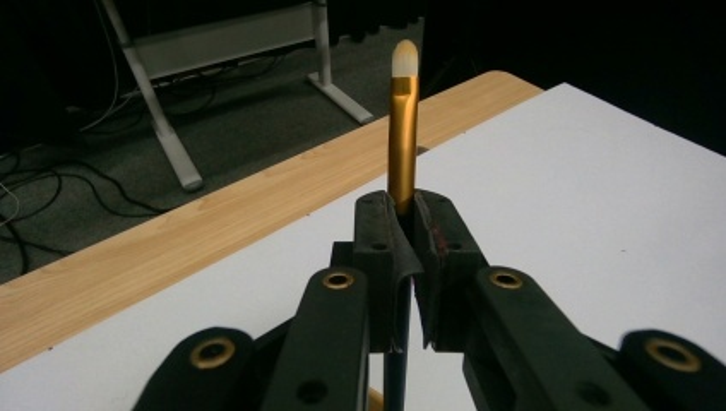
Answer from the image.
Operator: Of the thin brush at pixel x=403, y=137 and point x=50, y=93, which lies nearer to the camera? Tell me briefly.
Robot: The thin brush at pixel x=403, y=137, it seems.
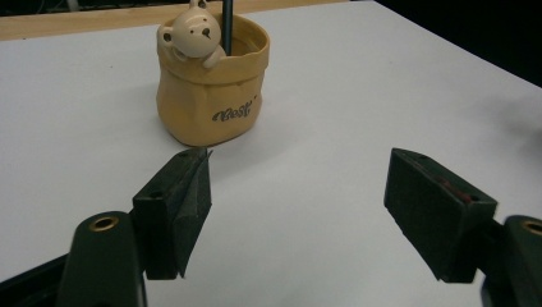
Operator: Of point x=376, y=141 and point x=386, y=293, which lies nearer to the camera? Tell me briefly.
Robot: Point x=386, y=293, it seems.
